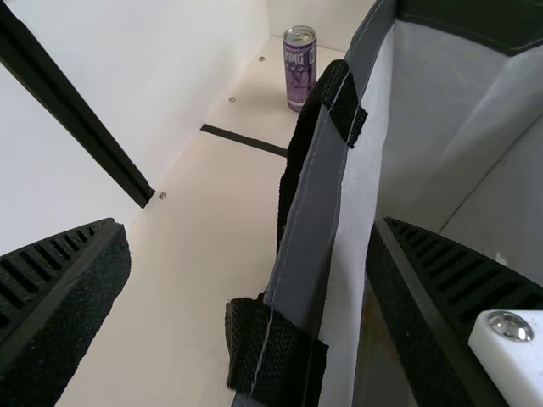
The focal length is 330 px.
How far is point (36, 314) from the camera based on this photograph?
72 millimetres

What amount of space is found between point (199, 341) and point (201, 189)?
258 millimetres

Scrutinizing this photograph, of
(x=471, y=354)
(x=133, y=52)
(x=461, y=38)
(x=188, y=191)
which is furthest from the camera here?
(x=188, y=191)

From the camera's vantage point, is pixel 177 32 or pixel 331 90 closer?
pixel 331 90

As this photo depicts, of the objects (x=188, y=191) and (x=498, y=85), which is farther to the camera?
(x=188, y=191)

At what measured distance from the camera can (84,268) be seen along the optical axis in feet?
0.283

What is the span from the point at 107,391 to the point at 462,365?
0.533 metres

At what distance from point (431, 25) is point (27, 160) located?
0.429 m

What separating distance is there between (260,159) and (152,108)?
20.7cm

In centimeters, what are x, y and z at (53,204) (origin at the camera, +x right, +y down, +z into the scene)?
(-28.8, 0.8, 43.2)

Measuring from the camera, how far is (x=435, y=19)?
0.619 ft

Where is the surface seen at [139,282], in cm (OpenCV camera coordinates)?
(-21.3, 13.6, 53.1)

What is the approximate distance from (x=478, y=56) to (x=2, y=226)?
0.488m

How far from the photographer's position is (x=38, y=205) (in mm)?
414

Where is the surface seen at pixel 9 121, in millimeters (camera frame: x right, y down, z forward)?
(-282, -83, 353)

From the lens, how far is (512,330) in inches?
2.39

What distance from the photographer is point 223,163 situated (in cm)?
62.6

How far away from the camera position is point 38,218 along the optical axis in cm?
41.9

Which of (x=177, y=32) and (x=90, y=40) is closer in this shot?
(x=90, y=40)

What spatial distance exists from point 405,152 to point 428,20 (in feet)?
0.351

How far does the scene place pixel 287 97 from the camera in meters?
0.692

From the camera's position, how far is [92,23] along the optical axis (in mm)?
401

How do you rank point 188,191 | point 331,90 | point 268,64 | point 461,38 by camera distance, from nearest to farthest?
point 331,90 < point 461,38 < point 188,191 < point 268,64
